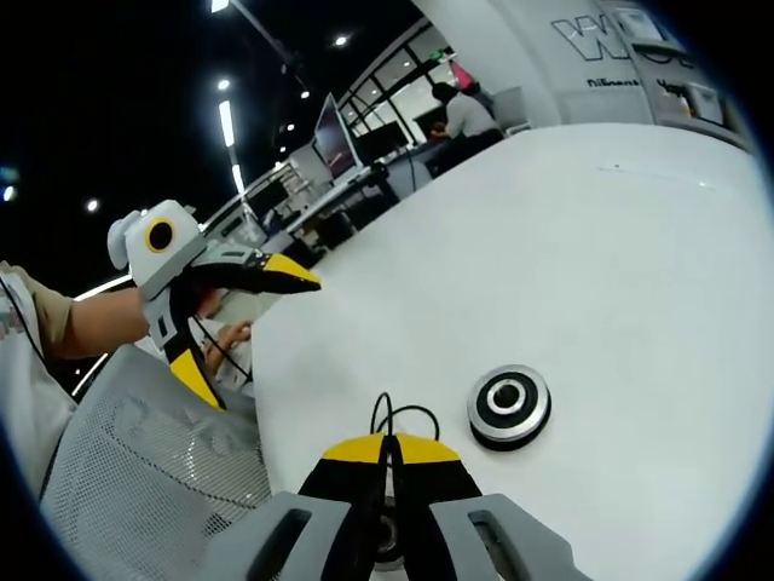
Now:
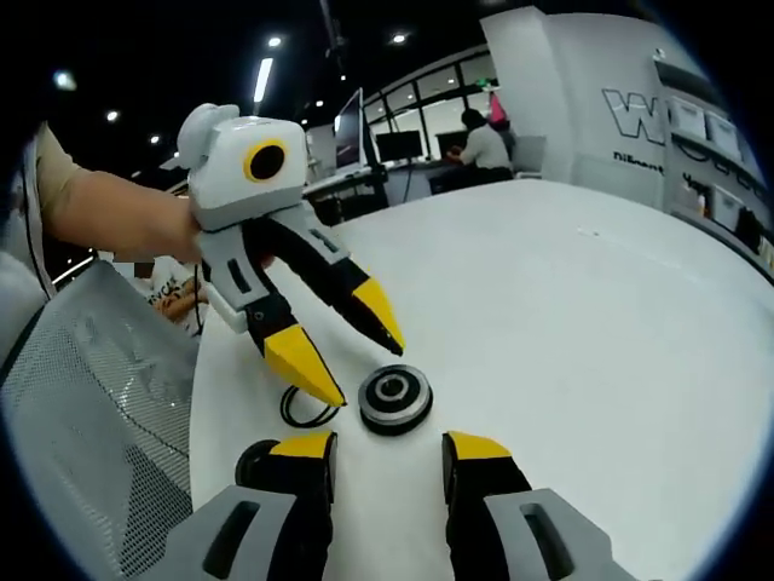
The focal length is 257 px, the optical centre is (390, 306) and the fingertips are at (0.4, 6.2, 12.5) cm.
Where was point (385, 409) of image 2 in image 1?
[502, 423]
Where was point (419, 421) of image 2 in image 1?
[539, 429]
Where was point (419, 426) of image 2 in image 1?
[540, 436]
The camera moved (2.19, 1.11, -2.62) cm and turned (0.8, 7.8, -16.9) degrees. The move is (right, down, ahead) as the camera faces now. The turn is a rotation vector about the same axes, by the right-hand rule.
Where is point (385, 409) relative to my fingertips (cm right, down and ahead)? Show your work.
Same point in image 1: (502, 423)
Lens distortion: too large to triangulate
Estimated depth ~ 13.3 cm
Right of the camera ~ -0.3 cm
Down from the camera ~ 5.7 cm
From the fingertips = (right, down, depth) - fingertips = (-0.3, 5.7, 13.3) - (0.4, 6.2, 12.5) = (-0.7, -0.5, 0.8) cm
Between the fingers? maybe
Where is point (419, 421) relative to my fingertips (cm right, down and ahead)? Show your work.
Same point in image 1: (539, 429)
Lens distortion: too large to triangulate
Estimated depth ~ 13.1 cm
Right of the camera ~ 1.6 cm
Down from the camera ~ 6.3 cm
From the fingertips = (right, down, depth) - fingertips = (1.6, 6.3, 13.1) - (0.4, 6.2, 12.5) = (1.2, 0.1, 0.6) cm
Between the fingers? maybe
